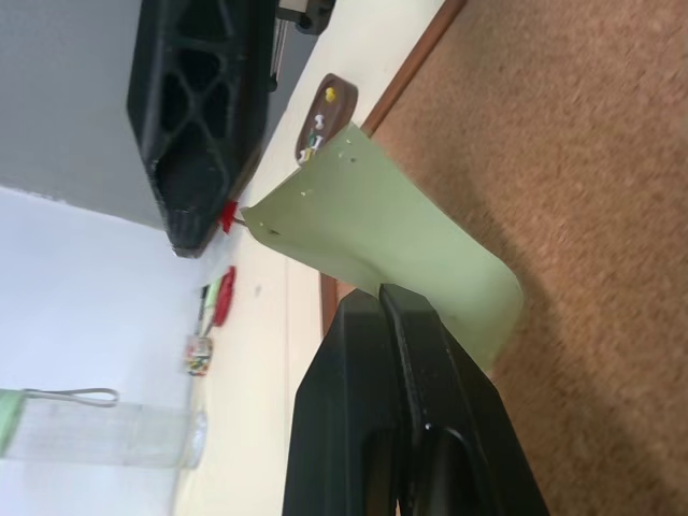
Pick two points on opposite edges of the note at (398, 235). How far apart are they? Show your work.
Physical size ≈ 8.1 cm
Edge pixels: (291, 174), (521, 306)
Apparent size = √((521 - 291)² + (306 - 174)²) = 265 px
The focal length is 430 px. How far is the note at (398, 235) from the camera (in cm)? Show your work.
Depth = focal length × physical size / apparent size = 430 × 8.1 / 265 = 13.1 cm
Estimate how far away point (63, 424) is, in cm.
47.4
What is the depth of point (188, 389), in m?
0.703
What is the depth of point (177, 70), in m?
0.074
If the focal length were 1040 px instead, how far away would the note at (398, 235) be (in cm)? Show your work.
Depth = focal length × physical size / apparent size = 1040 × 8.1 / 265 = 31.8 cm
